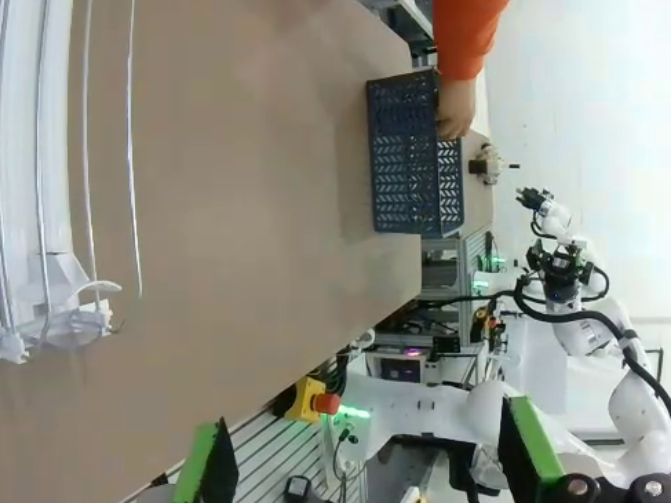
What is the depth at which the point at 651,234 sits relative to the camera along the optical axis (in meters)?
3.67

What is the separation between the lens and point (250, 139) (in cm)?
54.8

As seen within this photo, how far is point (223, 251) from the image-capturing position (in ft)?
1.66

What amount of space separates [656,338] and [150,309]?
4471mm

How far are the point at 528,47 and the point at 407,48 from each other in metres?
3.54

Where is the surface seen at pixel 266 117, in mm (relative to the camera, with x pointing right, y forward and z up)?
(-83, 578, 160)

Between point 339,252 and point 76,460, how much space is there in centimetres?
51.1

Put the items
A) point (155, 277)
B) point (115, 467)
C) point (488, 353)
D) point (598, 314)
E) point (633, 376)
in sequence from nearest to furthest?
point (115, 467)
point (155, 277)
point (633, 376)
point (598, 314)
point (488, 353)

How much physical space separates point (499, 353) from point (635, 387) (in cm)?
200.1

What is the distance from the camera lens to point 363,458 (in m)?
1.03

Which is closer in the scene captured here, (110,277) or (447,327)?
(110,277)

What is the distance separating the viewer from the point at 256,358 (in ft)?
1.82

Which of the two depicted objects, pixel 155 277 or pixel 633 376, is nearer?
pixel 155 277

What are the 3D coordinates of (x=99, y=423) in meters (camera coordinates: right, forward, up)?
(-0.188, 0.349, -0.133)

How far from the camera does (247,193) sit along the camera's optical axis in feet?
1.78

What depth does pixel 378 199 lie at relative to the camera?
0.86 meters

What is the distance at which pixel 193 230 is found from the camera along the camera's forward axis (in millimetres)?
462

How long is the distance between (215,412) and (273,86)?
1.270ft

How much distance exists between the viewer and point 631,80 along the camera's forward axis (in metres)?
3.62

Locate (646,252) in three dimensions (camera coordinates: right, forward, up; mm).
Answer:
(2656, 3690, 23)

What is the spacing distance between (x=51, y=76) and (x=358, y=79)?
611mm

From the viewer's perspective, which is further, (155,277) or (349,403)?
(349,403)

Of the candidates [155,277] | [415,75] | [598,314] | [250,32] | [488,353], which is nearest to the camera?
[155,277]
